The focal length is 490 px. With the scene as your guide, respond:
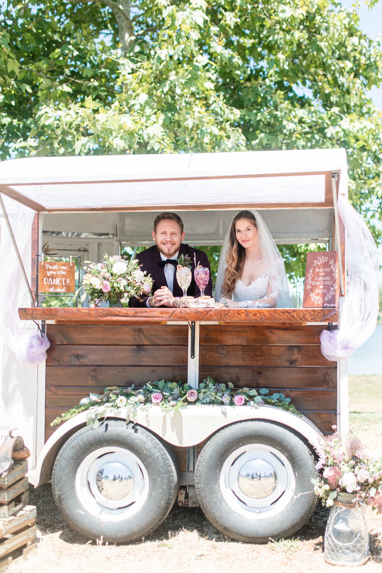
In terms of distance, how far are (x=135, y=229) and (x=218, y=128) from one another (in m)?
1.93

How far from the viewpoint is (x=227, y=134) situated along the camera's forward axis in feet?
18.1

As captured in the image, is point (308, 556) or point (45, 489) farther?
point (45, 489)

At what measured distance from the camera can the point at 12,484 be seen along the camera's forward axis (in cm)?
281

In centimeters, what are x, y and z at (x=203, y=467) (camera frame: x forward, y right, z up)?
(288, 8, -107)

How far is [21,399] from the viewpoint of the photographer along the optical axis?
130 inches

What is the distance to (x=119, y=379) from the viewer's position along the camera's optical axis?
3.29 meters

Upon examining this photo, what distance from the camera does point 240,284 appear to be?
3.56 m

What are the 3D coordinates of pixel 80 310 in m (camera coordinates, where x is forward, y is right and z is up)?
(2.98, -0.68, -0.15)

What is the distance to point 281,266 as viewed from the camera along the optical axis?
3.53 m

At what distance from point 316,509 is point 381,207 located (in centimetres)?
443

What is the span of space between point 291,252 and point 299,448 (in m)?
4.19

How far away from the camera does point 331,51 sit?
618cm

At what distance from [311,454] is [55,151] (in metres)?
4.29

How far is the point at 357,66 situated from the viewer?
6.55 meters

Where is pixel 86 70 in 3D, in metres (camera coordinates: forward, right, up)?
(5.91, -1.27, 2.61)

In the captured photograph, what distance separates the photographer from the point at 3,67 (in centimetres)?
567

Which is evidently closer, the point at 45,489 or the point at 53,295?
the point at 53,295

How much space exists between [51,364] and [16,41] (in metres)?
5.14

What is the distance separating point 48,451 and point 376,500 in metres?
1.94

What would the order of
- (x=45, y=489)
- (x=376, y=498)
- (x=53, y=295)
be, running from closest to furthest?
(x=376, y=498) < (x=53, y=295) < (x=45, y=489)

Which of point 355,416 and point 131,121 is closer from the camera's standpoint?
point 131,121

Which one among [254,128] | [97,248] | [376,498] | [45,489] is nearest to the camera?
[376,498]
